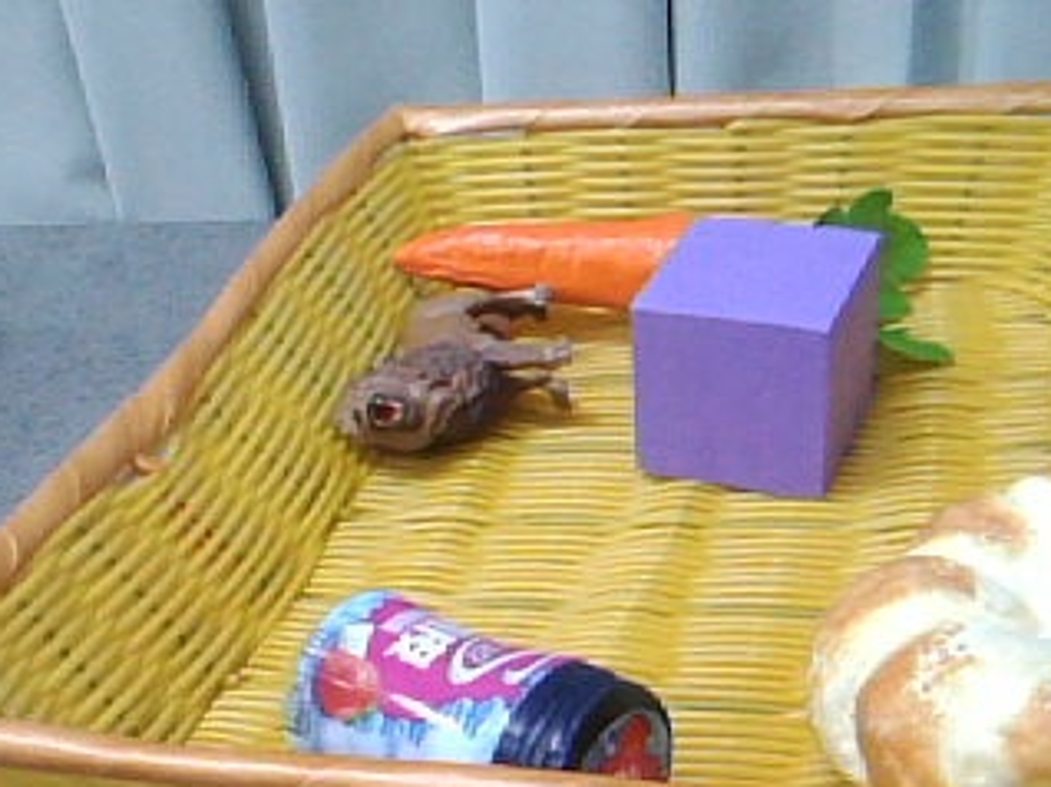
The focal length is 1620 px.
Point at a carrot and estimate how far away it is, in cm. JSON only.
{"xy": [593, 262], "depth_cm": 56.4}
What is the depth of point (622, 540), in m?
0.487
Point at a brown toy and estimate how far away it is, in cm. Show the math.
Location: (461, 372)
Opposite edges: (343, 397), (543, 340)
Size in pixels = sqrt((543 - 343)**2 + (397 - 340)**2) = 208 px
Actual size ~ 7.0 cm
Distance from the camera = focal length * actual size / size in pixels = 1620 * 7.0 / 208 = 54.5 cm
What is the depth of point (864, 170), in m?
0.586
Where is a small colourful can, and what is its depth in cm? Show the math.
Location: (394, 686)
Opposite edges: (302, 666), (657, 700)
Size in pixels = sqrt((657 - 302)**2 + (700 - 666)**2) = 357 px
Actual size ~ 8.1 cm
Distance from the camera = focal length * actual size / size in pixels = 1620 * 8.1 / 357 = 36.8 cm
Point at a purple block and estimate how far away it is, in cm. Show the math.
Location: (755, 322)
Opposite edges: (741, 484), (763, 220)
Size in pixels = sqrt((763 - 741)**2 + (484 - 220)**2) = 265 px
Actual size ~ 8.1 cm
Distance from the camera = focal length * actual size / size in pixels = 1620 * 8.1 / 265 = 49.5 cm
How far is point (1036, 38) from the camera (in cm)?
68.2
